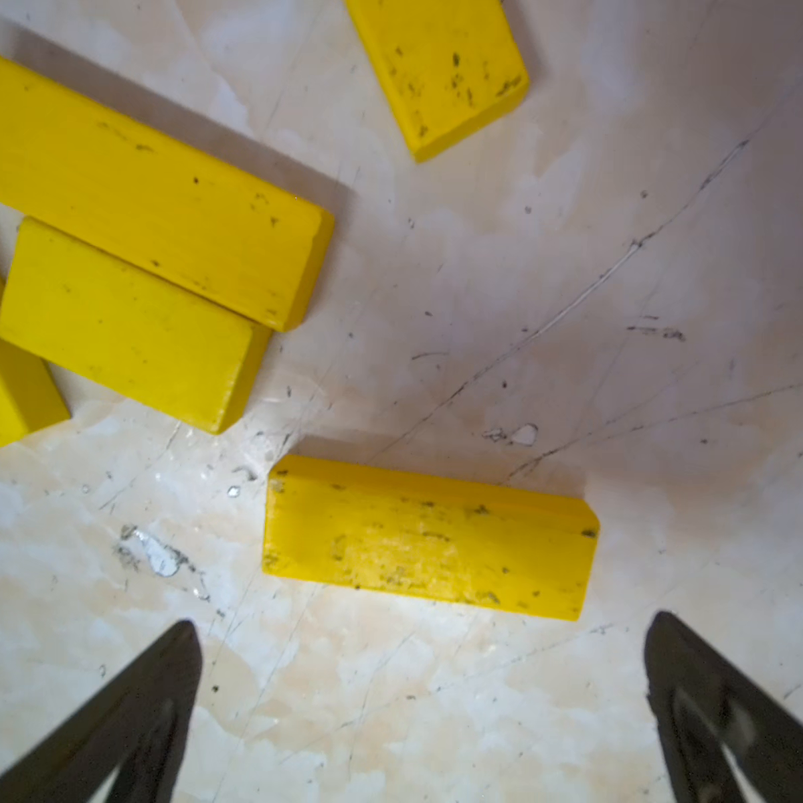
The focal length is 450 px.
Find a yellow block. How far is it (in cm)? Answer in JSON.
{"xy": [41, 148], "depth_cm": 11.0}
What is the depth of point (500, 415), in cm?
13.2
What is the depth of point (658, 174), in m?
0.12
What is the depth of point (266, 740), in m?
0.15
